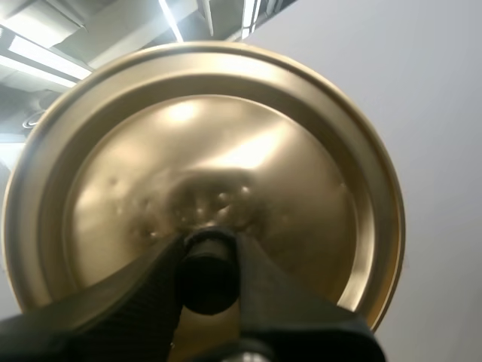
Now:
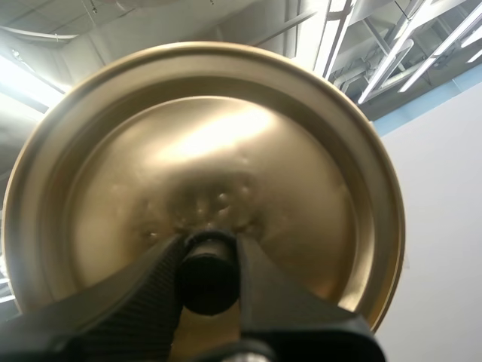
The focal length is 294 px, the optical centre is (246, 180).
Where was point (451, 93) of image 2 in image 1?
out of view
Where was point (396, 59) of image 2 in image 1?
out of view
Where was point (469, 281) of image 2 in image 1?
[419, 157]
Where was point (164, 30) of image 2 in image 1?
out of view
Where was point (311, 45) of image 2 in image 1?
out of view
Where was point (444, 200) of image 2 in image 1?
[399, 65]
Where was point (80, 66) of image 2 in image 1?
out of view
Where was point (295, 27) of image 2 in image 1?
out of view
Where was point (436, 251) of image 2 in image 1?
[387, 127]
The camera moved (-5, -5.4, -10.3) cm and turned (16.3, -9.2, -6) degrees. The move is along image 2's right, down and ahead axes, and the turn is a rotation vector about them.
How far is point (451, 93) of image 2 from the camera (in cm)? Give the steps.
Same point in image 1: out of view, so can't triangulate
Depth ≈ 451.4 cm
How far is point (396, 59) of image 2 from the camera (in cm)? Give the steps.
Same point in image 1: out of view, so can't triangulate
Depth ≈ 366.3 cm
